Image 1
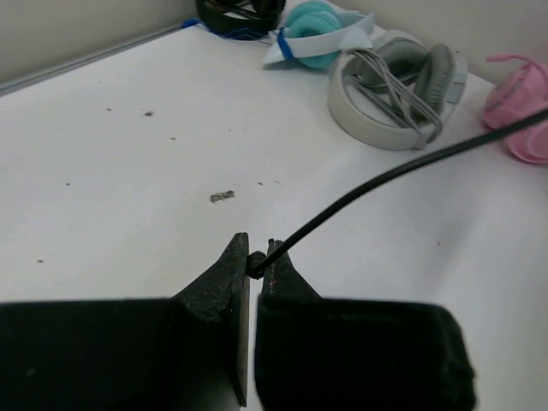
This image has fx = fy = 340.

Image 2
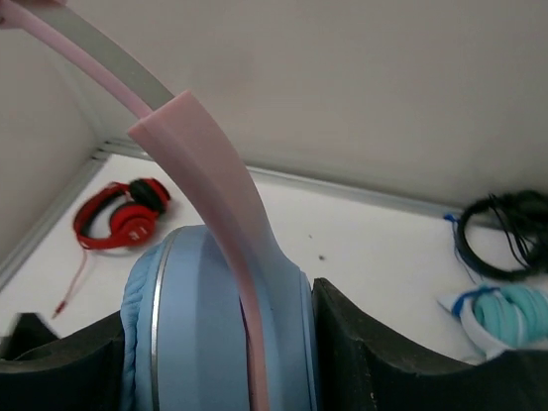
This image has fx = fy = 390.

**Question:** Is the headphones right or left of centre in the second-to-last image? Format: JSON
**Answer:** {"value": "right"}

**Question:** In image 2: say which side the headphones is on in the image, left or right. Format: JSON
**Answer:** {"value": "left"}

